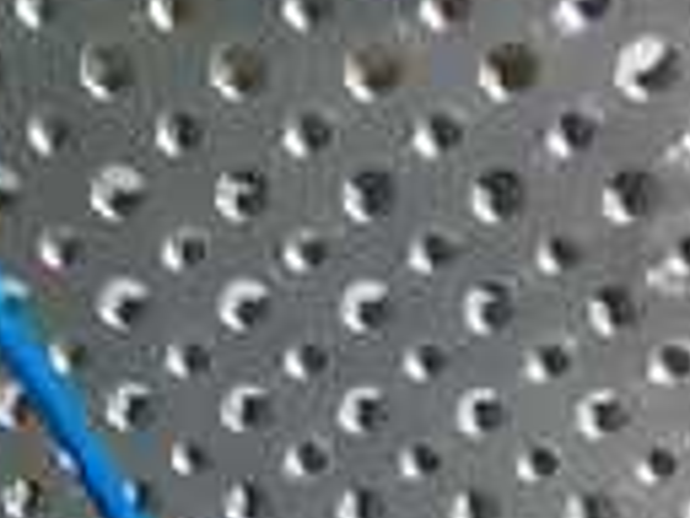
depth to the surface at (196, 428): 278mm
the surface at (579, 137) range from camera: 257mm
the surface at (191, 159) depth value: 255mm
